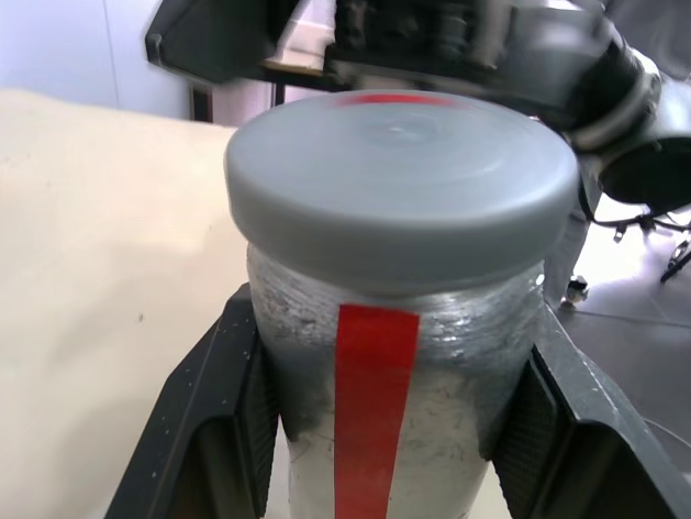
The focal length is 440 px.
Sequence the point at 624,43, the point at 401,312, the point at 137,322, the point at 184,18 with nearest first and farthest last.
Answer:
the point at 401,312
the point at 184,18
the point at 624,43
the point at 137,322

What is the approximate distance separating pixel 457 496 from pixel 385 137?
6.3 centimetres

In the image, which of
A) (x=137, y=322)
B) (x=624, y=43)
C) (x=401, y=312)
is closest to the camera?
(x=401, y=312)

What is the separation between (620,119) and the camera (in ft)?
0.806

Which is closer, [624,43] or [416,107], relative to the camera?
[416,107]

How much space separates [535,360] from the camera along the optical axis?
67 millimetres

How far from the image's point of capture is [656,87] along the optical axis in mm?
242

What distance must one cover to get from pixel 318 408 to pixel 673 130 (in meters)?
0.277

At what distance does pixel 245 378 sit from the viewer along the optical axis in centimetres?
6.3

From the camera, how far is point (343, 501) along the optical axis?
74 millimetres

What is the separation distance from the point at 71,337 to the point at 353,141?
0.303 m

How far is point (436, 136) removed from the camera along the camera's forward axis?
2.59 inches

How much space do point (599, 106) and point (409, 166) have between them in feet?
0.791

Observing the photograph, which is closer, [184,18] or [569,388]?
[569,388]

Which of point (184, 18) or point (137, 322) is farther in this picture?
point (137, 322)

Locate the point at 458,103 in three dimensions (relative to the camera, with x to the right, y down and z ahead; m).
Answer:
(0.020, -0.027, 0.075)

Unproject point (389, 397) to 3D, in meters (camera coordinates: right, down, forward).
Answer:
(0.006, 0.019, 0.060)

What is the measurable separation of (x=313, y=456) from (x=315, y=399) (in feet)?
0.047

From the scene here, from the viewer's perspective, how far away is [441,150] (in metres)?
0.063

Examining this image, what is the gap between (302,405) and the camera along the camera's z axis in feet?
0.221

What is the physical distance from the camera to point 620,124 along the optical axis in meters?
0.247

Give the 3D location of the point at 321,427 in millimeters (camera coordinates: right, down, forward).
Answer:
(-4, 26, 67)
